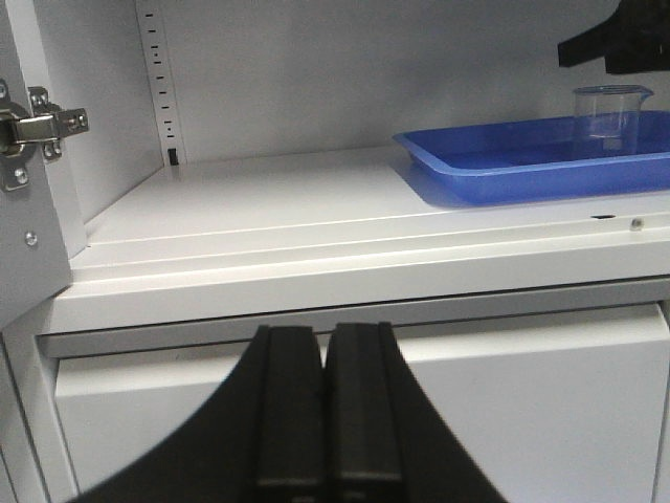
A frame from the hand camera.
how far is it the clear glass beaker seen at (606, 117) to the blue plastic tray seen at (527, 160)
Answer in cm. 8.7
